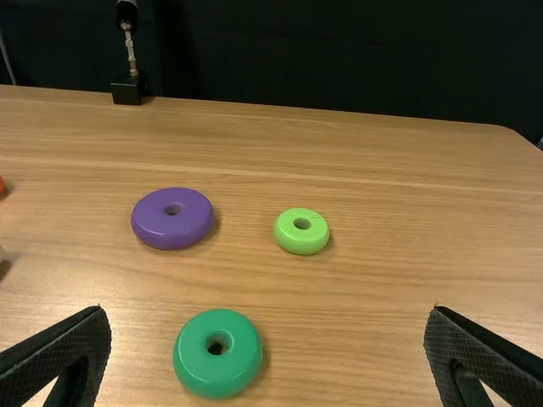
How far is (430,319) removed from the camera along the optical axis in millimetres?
92

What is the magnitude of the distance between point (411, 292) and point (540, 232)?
206 millimetres

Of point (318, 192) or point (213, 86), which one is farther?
point (213, 86)

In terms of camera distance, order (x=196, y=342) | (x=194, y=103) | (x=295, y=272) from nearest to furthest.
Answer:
1. (x=196, y=342)
2. (x=295, y=272)
3. (x=194, y=103)

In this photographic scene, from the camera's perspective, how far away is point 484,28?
0.615m

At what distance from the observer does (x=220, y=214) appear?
13.69 inches

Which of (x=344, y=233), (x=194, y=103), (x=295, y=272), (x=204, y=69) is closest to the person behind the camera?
(x=295, y=272)

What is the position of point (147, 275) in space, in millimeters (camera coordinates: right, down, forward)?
(-100, 60, 277)

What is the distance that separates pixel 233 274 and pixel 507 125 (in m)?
0.754

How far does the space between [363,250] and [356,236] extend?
1.9cm

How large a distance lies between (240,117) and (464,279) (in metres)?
0.396

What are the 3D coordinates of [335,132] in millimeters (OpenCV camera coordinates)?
(112, -117, 531)

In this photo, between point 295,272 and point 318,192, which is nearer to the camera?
point 295,272

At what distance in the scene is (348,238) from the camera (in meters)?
0.334

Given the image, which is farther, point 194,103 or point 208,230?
point 194,103

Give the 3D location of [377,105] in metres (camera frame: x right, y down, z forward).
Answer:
(0.241, -0.216, 0.712)

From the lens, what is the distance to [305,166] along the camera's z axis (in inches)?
17.31

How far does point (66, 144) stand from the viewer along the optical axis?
1.431 ft

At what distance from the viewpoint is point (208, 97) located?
2.359 feet

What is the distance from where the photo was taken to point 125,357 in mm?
221

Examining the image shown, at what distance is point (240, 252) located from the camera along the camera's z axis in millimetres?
307

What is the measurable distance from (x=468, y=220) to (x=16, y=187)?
0.506 m

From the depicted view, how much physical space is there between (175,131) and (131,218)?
8.76 inches
